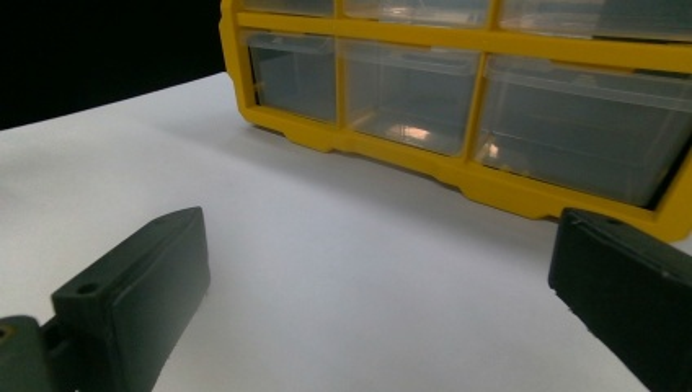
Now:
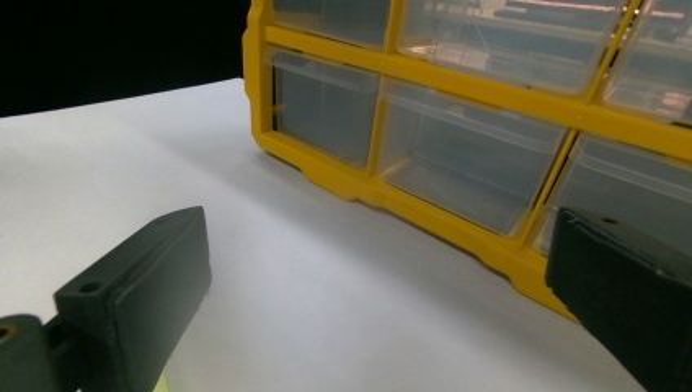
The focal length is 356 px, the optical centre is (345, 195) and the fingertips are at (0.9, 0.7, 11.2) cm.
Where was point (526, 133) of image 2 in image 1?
[449, 63]
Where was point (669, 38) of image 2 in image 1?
out of view
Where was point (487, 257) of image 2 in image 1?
[441, 175]
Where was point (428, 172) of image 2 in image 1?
[392, 121]
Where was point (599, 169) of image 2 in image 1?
[506, 79]
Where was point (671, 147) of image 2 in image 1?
[552, 53]
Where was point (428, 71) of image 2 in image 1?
[370, 26]
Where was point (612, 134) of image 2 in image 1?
[510, 51]
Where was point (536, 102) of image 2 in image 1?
[453, 36]
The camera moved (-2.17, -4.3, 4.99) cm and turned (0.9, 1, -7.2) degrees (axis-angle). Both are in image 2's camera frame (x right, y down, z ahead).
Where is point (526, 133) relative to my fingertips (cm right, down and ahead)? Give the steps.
Same point in image 1: (449, 63)
Lens distortion: small
Without the rotation = (449, 63) rotated by (-0.9, -1, 7.2) degrees = (457, 83)
Shift in x = 457 - 526 = -69 px
Pixels from centre = 457 - 345 = 112 px
Depth = (focal length * move right - pixels from centre * move ahead) / shift = (356 * (-2.17) - 112 * 4.99) / (-69) = (-772.52 - 558.88) / (-69) = -1331.4 / (-69) = 19.3 cm
Right of the camera = (x - centre x) * depth / focal length = (526 - 345) * 19.3 / 356 = 9.8 cm
Down from the camera = (y - centre y) * depth / focal length = (133 - 195) * 19.3 / 356 = -3.4 cm
Offset = (right, down, depth) - fingertips = (9.8, -3.4, 19.3) - (0.9, 0.7, 11.2) = (8.9, -4.1, 8.1) cm
If I closed now, would that point be between the fingertips? no
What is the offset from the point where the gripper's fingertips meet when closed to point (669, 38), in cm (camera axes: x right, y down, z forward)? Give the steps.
Same point in image 1: out of view, so can't triangulate
Estimated depth: about 15.4 cm
Right of the camera = (x - centre x) * depth / focal length = (669 - 345) * 15.4 / 356 = 14.0 cm
Down from the camera = (y - centre y) * depth / focal length = (38 - 195) * 15.4 / 356 = -6.8 cm
Offset = (right, down, depth) - fingertips = (14.0, -6.8, 15.4) - (0.9, 0.7, 11.2) = (13.1, -7.5, 4.2) cm
If I closed now, would that point be between the fingertips? no
